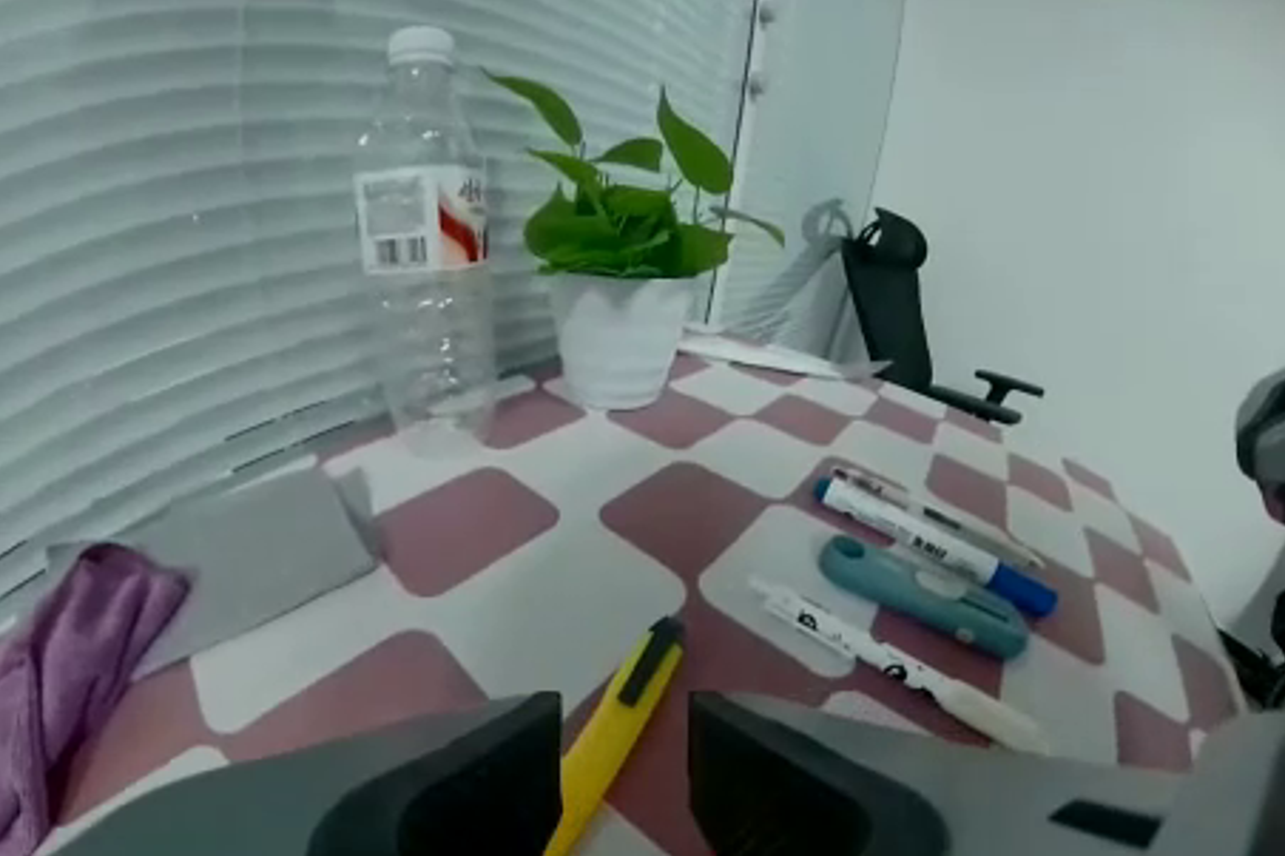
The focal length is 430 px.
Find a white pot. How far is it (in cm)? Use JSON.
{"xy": [615, 328], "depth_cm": 26.9}
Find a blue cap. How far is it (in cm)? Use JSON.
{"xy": [1007, 575], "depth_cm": 18.0}
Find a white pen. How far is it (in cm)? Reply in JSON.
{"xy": [811, 621], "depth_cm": 16.3}
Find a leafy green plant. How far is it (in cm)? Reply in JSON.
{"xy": [598, 226], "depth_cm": 22.8}
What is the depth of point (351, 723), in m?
0.117
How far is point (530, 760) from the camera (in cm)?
8.5
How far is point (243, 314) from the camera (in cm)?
19.4
